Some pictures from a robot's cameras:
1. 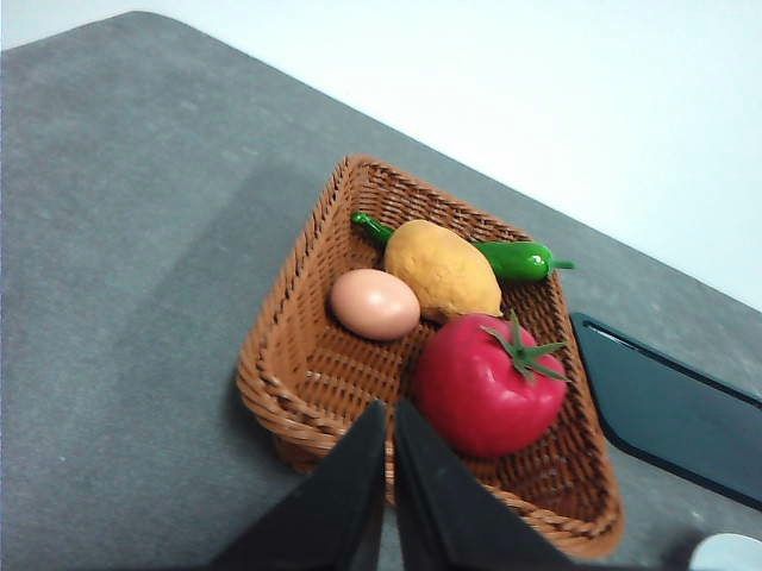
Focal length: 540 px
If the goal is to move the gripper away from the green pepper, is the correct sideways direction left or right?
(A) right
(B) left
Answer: (B)
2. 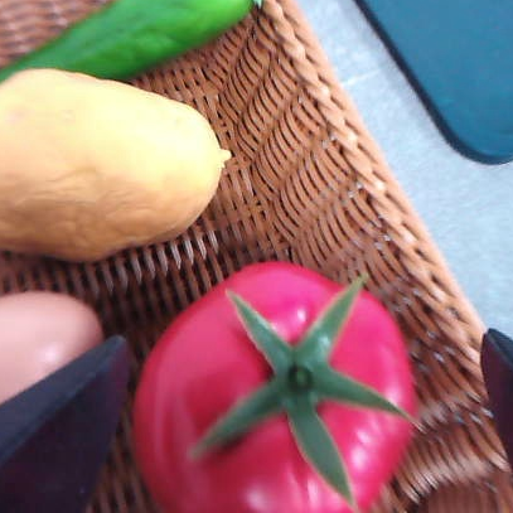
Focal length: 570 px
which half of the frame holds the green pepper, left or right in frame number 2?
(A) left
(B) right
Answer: (A)
